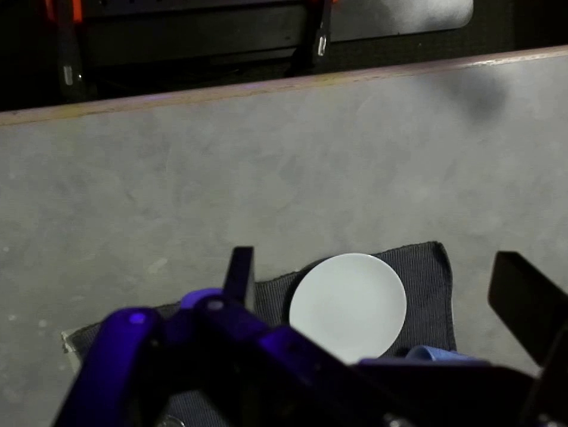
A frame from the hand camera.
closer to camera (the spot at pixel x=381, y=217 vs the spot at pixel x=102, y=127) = The spot at pixel x=102, y=127
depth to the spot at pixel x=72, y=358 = 47 cm
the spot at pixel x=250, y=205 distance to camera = 47 cm
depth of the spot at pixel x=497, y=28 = 125 cm
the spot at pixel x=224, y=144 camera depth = 46 cm
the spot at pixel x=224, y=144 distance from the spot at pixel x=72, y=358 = 28 cm
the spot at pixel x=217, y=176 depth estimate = 46 cm
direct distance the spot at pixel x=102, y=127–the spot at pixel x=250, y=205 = 16 cm
